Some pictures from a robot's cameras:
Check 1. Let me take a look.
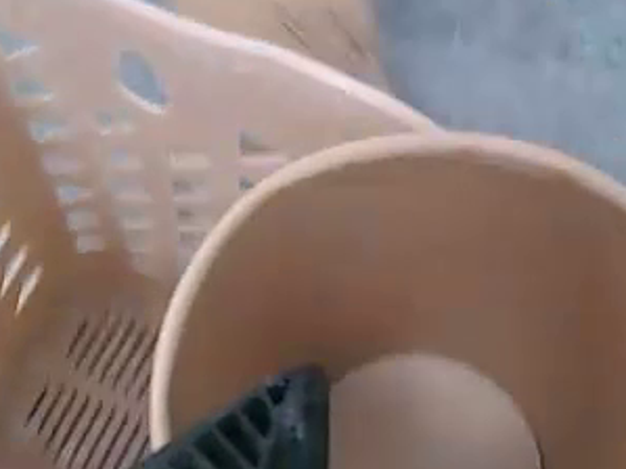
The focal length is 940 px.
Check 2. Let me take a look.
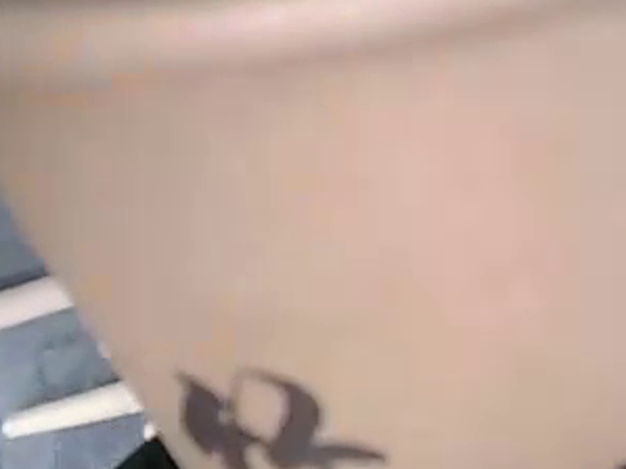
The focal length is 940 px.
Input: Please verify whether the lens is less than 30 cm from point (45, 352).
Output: yep
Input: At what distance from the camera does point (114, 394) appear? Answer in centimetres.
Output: 16.0 cm
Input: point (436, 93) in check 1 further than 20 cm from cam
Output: yep
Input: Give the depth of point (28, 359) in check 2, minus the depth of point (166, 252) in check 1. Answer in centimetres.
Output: -10.2 cm
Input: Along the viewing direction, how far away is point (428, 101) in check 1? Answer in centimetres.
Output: 34.3 cm
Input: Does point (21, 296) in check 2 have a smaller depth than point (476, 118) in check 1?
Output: yep
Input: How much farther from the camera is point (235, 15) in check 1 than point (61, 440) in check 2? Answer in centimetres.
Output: 17.4 cm
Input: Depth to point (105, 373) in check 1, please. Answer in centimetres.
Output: 27.9 cm
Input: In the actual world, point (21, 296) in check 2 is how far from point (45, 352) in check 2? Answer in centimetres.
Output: 1.3 cm
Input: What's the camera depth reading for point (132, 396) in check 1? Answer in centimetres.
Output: 27.6 cm
